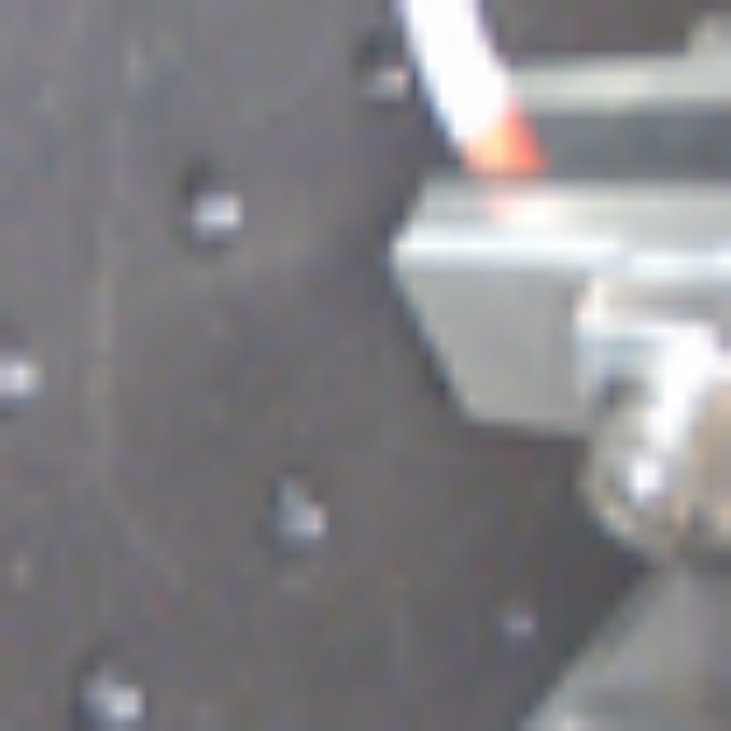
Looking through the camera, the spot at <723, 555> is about 18.1cm away.
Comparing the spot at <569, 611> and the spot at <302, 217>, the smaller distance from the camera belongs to the spot at <302, 217>.
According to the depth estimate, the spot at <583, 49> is 16.5cm from the camera.
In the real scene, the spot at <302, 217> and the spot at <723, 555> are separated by 7.3cm, point to point.
